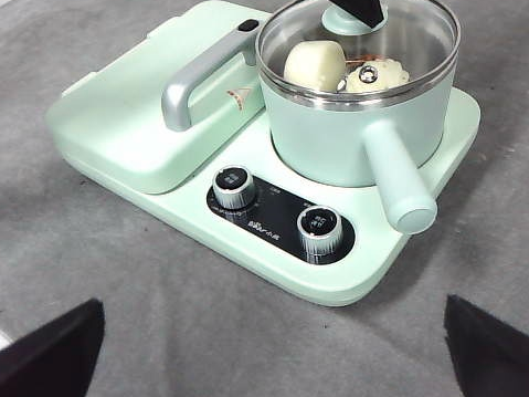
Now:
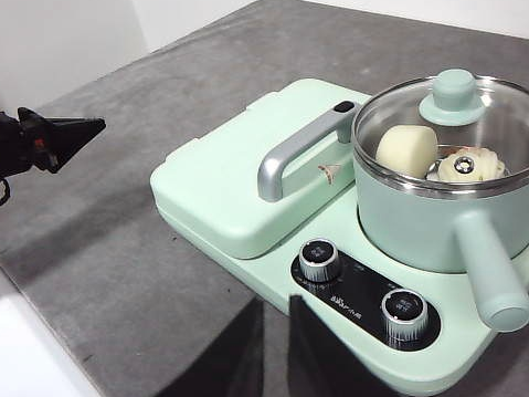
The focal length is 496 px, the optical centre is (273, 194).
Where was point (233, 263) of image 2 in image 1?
[146, 200]
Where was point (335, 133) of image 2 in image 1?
[241, 54]
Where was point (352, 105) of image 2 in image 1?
[257, 23]
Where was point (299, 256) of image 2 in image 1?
[213, 185]
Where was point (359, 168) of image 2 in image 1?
[267, 88]
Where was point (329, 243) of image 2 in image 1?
[243, 169]
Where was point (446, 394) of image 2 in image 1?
[364, 300]
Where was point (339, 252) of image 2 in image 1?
[253, 177]
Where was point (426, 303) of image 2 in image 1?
[340, 217]
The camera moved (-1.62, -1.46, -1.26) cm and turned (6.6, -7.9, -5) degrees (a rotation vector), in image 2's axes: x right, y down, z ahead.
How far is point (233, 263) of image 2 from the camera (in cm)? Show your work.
Same point in image 1: (146, 200)
Lens distortion: small
Without the rotation = (146, 200) rotated by (-6.6, 7.9, 5) degrees = (214, 249)
Parallax in x = 214 − 233 = -19 px
Pixels from centre = 214 − 273 = -59 px
Depth = (focal length × move right − pixels from centre × move ahead) / parallax = (496 × (-1.62) − (-59) × (-1.26)) / (-19) = (-803.52 − 74.34) / (-19) = -877.86 / (-19) = 46.2 cm
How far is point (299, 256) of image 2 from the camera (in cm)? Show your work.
Same point in image 1: (213, 185)
Lens distortion: small
Without the rotation = (213, 185) rotated by (-6.6, 7.9, 5) degrees = (280, 240)
Parallax in x = 280 − 299 = -19 px
Pixels from centre = 280 − 273 = 7 px
Depth = (focal length × move right − pixels from centre × move ahead) / parallax = (496 × (-1.62) − 7 × (-1.26)) / (-19) = (-803.52 − (-8.82)) / (-19) = -794.7 / (-19) = 41.8 cm
